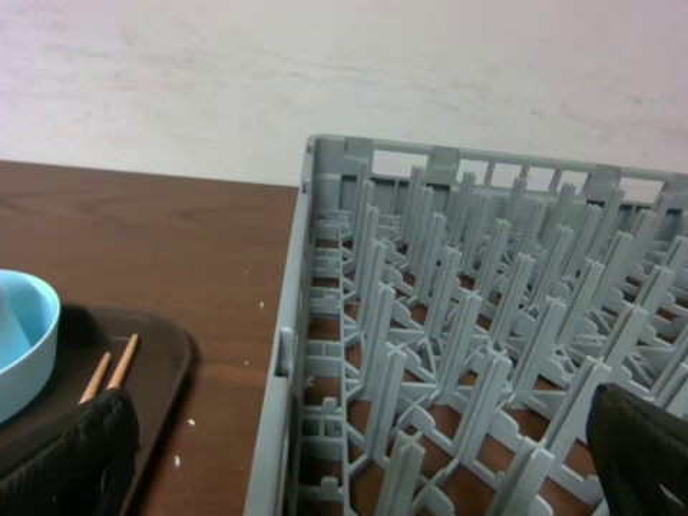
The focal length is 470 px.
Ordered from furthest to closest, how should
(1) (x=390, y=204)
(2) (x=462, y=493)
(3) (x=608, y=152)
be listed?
1. (3) (x=608, y=152)
2. (1) (x=390, y=204)
3. (2) (x=462, y=493)

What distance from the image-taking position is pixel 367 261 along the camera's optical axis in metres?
0.381

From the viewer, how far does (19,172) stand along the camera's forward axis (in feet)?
1.832

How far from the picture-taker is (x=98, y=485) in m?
0.084

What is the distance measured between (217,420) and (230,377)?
0.120 ft

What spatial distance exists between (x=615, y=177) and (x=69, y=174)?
2.081ft

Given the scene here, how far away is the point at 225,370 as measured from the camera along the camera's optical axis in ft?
1.078

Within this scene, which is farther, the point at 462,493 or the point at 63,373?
the point at 63,373

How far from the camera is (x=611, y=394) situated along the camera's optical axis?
8.8cm

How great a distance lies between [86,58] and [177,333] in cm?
37.5

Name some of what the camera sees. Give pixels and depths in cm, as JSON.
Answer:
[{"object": "bowl", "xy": [19, 364], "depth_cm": 25.4}]

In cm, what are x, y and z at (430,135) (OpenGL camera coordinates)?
(10.9, 15.3, -57.9)

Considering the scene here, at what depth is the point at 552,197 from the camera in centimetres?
48.0

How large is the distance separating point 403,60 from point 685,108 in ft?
1.186

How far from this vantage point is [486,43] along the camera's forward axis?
0.528 metres

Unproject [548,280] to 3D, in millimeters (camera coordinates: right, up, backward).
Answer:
(176, -19, -396)

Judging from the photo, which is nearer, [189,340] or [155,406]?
[155,406]

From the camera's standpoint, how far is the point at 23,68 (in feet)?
1.745
